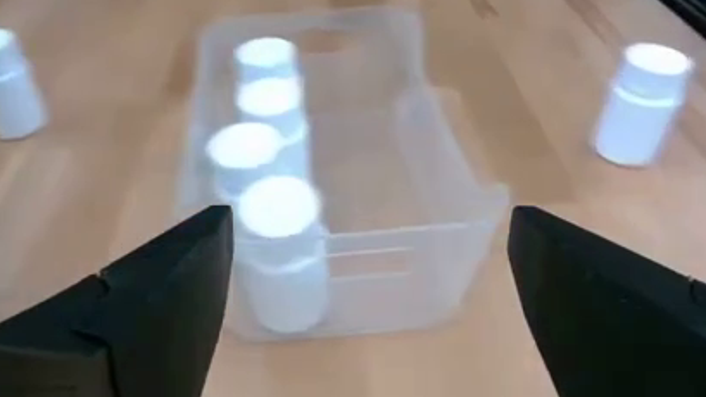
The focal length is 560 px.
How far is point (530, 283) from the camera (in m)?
0.10
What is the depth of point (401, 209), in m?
0.34
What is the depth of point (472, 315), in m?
0.29
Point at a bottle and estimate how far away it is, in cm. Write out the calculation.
Location: (644, 97)
Endpoints: (618, 164), (666, 46)
Size in the image = √((666 − 618)² + (164 − 46)²) = 127 px
Physical size ≈ 7.9 cm
Depth = focal length × physical size / size in the image = 560 × 7.9 / 127 = 34.8 cm
